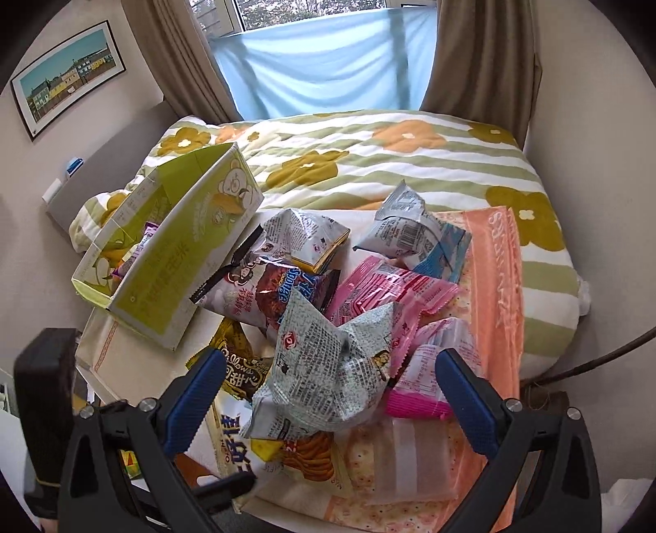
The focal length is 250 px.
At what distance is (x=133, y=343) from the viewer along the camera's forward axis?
0.30 metres

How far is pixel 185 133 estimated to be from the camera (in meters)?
1.01

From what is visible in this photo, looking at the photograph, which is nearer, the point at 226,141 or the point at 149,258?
the point at 149,258

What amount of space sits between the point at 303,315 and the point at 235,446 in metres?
0.11

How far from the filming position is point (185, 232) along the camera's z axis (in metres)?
0.25

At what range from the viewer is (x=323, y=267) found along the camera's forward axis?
237 millimetres

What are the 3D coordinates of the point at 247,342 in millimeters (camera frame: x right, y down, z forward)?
(-81, 62, 236)

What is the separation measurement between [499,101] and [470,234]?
1.09 m

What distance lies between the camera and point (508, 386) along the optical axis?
5.76 inches

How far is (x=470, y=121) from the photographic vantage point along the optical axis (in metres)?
0.81

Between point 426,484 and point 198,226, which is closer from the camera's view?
point 426,484

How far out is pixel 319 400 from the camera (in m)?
0.12

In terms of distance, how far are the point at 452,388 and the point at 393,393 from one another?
7.9 cm

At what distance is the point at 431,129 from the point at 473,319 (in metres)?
0.85

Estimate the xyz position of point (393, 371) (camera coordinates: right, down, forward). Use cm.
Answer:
(4.9, 6.8, 17.6)

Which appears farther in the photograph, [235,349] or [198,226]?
[198,226]

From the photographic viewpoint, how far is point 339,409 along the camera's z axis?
11.6cm

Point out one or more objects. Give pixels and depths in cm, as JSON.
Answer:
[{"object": "floral quilt", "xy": [369, 163], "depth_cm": 70.2}, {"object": "crumpled grey printed chip bag", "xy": [328, 369], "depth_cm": 12.5}, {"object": "grey Sponge bag", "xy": [270, 295], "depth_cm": 20.4}, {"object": "peach towel", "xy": [496, 287], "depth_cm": 22.8}]
